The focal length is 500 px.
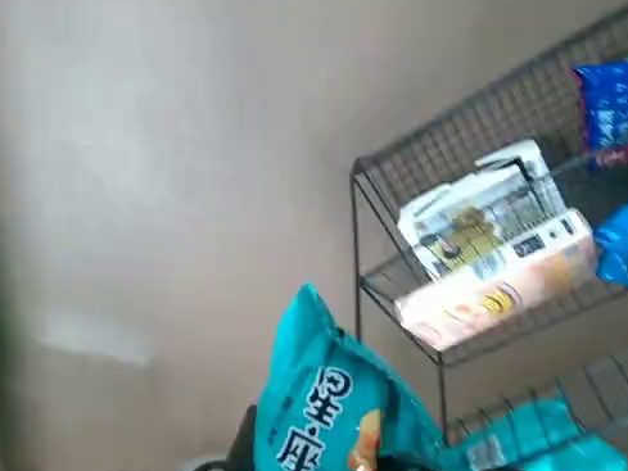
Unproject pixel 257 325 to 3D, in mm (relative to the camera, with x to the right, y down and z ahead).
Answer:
(-75, 121, 665)

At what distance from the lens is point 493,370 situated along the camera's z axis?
61.6cm

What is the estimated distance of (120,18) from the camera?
1.829ft

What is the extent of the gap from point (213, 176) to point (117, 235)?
0.533 ft

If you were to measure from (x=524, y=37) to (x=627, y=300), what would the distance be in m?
0.318

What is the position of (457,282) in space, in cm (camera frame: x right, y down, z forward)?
(10.9, 3.6, 36.9)

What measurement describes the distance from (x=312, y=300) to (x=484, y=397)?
0.582 metres

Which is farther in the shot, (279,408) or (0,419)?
(0,419)

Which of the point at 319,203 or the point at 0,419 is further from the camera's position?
the point at 0,419

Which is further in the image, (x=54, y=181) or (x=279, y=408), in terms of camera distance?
(x=54, y=181)

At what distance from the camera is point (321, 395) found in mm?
114

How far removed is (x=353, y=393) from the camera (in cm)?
11.6

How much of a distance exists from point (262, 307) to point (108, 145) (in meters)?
0.273

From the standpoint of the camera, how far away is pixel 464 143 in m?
0.528

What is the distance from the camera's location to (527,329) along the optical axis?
0.586 meters

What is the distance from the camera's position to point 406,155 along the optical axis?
0.545 metres

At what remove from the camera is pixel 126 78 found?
580mm

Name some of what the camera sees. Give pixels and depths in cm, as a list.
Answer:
- bag (339,438): 11.0 cm
